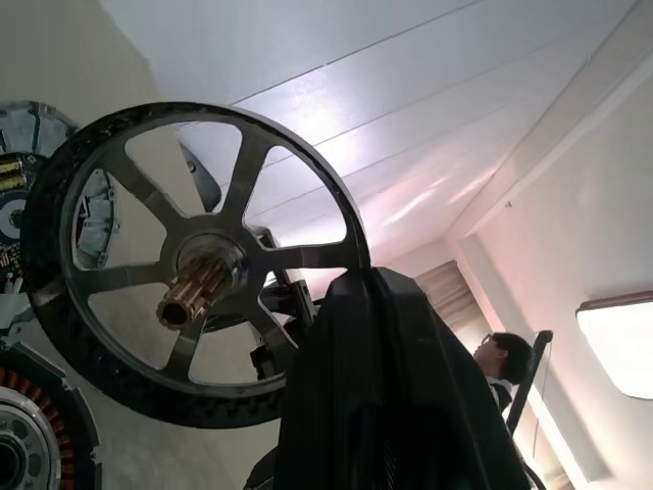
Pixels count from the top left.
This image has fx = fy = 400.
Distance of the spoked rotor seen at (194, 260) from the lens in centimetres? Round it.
10

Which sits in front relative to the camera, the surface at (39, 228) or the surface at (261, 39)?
surface at (39, 228)

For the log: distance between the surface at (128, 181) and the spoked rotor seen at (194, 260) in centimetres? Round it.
3

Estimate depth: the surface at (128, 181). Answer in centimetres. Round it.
11

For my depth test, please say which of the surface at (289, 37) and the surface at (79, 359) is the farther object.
surface at (289, 37)

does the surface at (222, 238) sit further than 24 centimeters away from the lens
No.

